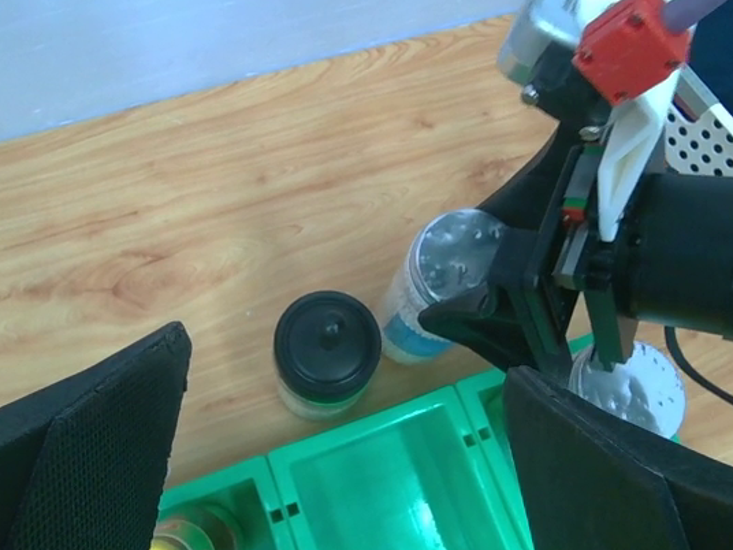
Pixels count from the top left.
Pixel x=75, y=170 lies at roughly 46.6 centimetres from the camera.
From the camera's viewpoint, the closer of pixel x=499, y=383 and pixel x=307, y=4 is pixel x=499, y=383.
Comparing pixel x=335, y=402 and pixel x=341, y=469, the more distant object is pixel x=341, y=469.
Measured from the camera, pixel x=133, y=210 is 46.1 centimetres away.
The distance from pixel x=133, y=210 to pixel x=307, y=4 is 21.1 centimetres.
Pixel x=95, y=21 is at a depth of 40.3 centimetres.
